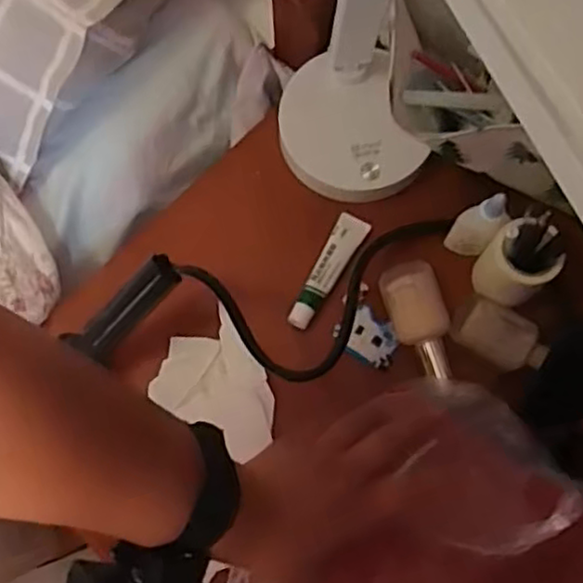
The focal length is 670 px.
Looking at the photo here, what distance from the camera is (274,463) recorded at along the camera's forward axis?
406mm

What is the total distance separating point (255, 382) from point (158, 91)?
30.6cm

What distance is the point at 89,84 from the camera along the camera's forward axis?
644 mm

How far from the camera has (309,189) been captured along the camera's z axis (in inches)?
24.02

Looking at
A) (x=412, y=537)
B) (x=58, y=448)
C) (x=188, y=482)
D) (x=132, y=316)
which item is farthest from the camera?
(x=132, y=316)

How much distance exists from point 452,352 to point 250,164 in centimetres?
24.7

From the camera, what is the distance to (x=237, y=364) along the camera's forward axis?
0.571 meters

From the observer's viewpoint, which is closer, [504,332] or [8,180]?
[504,332]

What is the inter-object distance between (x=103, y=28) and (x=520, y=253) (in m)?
0.399

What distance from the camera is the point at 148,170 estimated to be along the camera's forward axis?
0.673 meters

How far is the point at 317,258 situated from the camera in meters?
0.592

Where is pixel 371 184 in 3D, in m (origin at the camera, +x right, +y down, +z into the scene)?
(0.071, -0.095, 0.597)

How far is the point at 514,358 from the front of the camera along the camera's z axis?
555 millimetres

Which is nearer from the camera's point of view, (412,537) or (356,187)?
(412,537)

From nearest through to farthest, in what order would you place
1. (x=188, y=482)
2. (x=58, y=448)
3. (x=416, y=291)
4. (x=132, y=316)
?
(x=58, y=448), (x=188, y=482), (x=132, y=316), (x=416, y=291)

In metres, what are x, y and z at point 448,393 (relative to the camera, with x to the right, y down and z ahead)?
(0.119, 0.077, 0.511)

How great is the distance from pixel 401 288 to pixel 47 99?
0.351 metres

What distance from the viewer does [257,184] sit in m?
0.618

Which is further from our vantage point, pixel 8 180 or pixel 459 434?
pixel 8 180

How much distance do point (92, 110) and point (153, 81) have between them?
66 mm

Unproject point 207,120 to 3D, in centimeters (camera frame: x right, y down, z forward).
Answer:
(-8.5, -17.4, 68.6)

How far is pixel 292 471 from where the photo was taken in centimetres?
40.2

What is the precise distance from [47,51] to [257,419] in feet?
1.199
